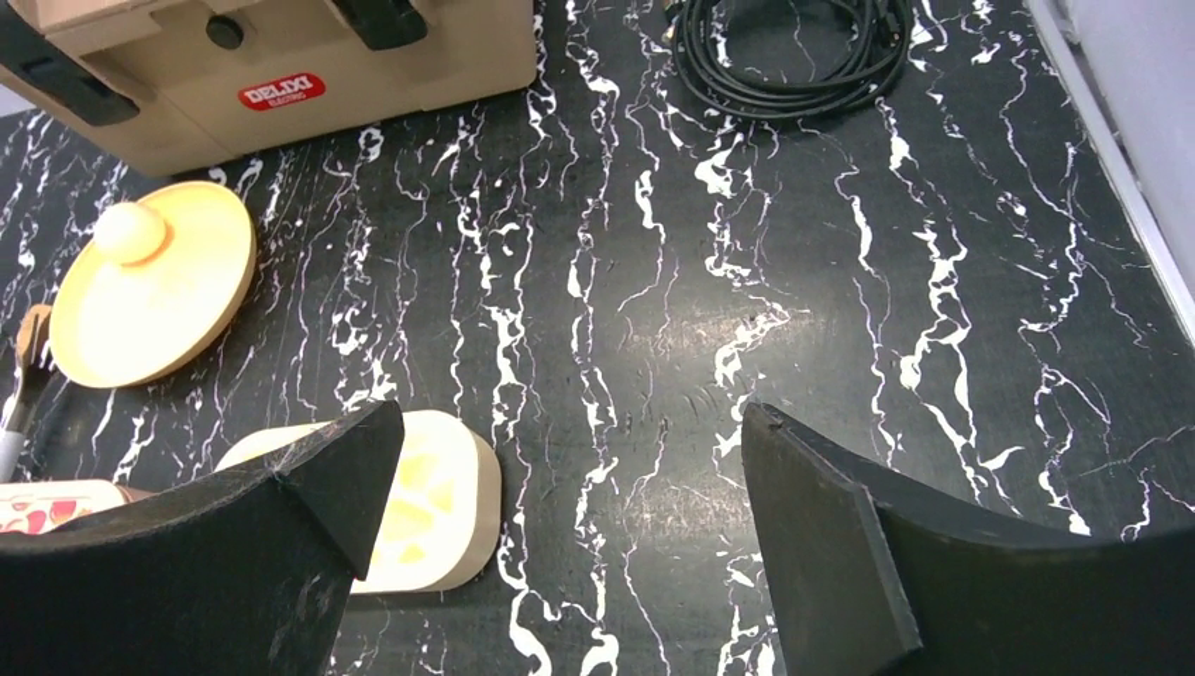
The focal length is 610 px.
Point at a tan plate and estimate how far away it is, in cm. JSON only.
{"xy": [155, 285], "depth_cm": 54.2}
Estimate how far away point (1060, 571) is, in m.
0.048
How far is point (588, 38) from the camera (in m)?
0.539
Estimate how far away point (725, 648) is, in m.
0.325
